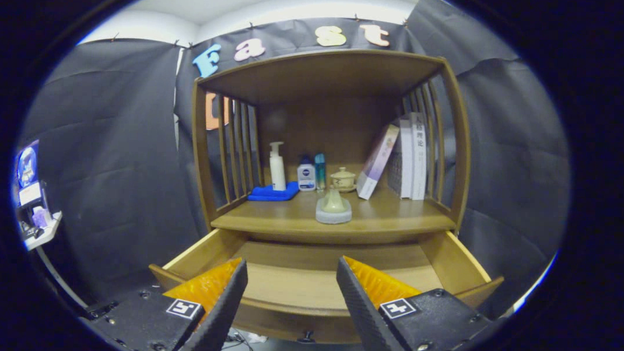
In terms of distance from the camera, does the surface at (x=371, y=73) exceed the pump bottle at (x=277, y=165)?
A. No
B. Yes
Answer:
A
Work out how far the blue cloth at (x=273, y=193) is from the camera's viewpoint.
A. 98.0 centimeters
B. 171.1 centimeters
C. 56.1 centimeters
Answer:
C
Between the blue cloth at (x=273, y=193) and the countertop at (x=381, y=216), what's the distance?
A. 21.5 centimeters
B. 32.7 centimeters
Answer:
B
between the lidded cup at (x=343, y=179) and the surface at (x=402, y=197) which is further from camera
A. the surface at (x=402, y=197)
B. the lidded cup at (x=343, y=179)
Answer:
B
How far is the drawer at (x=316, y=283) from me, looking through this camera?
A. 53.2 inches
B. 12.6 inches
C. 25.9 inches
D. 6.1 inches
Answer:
B
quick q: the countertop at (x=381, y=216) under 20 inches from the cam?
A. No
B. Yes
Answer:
B
